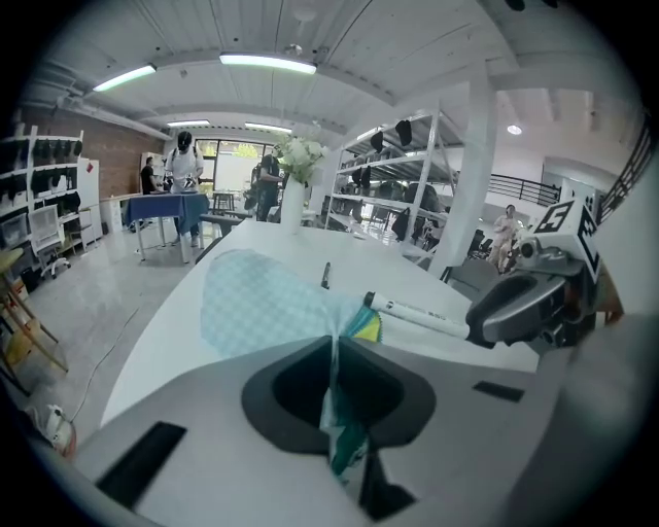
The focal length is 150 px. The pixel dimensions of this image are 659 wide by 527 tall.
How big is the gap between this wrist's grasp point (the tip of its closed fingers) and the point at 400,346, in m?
0.11

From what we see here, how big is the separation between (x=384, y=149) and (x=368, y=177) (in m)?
0.41

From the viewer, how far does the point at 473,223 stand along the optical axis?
1.11m

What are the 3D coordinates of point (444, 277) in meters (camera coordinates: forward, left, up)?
(1.232, -1.011, -0.132)

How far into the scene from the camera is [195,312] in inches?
5.84

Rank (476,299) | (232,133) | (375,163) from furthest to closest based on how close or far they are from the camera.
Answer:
(232,133) > (375,163) > (476,299)

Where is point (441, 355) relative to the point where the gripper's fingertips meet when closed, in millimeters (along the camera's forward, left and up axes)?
(53, -135, -69)

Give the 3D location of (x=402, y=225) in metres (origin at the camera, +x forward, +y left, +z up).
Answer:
(1.217, -0.579, 0.309)

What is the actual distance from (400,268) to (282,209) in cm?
42.1

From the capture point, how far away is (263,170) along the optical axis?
80.53 inches

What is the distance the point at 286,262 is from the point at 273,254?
50 millimetres

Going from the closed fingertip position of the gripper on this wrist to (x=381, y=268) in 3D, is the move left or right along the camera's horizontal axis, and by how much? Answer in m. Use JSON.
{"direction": "right", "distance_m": 0.123}

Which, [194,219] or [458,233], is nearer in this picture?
[458,233]

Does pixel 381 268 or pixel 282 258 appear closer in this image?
pixel 282 258

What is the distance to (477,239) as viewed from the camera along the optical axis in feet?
14.54

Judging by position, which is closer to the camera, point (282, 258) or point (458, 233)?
point (282, 258)

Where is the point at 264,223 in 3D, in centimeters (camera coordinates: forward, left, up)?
(59.2, 27.8, 15.9)

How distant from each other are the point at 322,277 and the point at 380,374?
21.9cm

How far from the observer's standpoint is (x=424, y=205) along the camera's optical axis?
1284 mm

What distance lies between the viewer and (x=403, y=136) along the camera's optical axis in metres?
1.13

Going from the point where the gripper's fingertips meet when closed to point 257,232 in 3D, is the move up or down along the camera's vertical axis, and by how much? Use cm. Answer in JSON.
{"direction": "up", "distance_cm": 15.5}

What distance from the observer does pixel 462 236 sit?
3.721ft

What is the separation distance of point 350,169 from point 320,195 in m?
3.19

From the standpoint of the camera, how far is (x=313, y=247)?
448 mm

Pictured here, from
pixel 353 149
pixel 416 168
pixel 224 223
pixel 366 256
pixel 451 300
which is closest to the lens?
pixel 451 300

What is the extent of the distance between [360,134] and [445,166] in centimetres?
300.6

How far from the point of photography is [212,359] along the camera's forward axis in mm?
107
